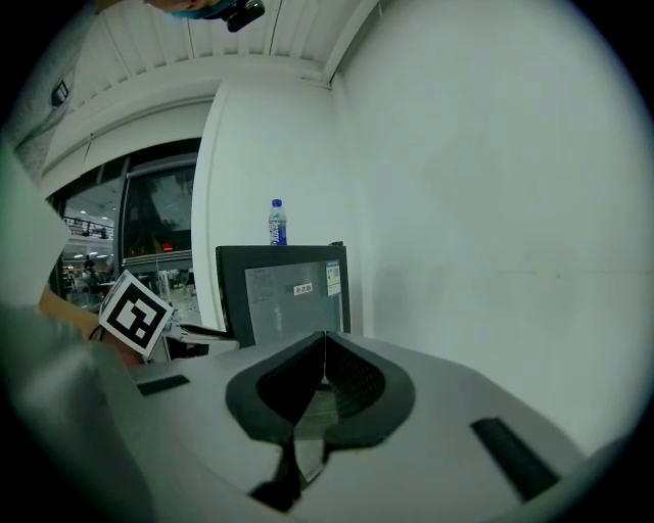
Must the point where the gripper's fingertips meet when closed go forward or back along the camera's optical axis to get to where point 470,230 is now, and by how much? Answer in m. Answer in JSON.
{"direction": "forward", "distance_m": 0.312}

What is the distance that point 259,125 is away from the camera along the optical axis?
0.838m

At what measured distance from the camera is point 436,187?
51.9cm

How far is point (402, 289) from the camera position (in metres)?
0.748

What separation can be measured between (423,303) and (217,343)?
0.756 m

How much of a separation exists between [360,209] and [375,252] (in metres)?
0.305

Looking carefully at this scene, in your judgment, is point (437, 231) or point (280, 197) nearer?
point (437, 231)

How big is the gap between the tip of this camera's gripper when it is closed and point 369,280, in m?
0.899

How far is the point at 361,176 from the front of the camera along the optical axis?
0.947 m

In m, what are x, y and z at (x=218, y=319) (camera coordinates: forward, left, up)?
(0.775, 0.657, -0.358)

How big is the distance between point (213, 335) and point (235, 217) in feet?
2.664

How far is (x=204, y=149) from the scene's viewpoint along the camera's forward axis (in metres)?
0.717

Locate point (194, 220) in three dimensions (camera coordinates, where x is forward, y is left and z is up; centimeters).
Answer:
(72.2, 77.9, 23.0)

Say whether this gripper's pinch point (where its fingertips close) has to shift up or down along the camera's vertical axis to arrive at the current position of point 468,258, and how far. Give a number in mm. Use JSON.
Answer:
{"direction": "up", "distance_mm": 55}

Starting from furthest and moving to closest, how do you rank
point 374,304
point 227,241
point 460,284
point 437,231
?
point 374,304 > point 227,241 > point 437,231 > point 460,284

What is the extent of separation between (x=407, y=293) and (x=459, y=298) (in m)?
0.268

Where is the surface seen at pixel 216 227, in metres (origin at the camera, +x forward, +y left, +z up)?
(0.781, 0.657, 0.189)

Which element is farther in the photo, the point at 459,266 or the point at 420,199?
the point at 420,199

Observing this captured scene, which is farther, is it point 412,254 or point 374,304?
point 374,304

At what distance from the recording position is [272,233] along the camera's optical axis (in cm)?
57.4

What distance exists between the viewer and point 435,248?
563 mm

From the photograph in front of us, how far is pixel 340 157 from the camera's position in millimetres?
1031

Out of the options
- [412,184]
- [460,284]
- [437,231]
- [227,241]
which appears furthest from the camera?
[227,241]

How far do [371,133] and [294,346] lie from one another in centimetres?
114.9

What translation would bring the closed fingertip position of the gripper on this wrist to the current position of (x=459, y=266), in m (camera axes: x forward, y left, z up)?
(0.363, -0.492, 0.028)

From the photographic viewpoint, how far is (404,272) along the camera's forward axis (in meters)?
0.729

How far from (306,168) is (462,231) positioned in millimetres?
960
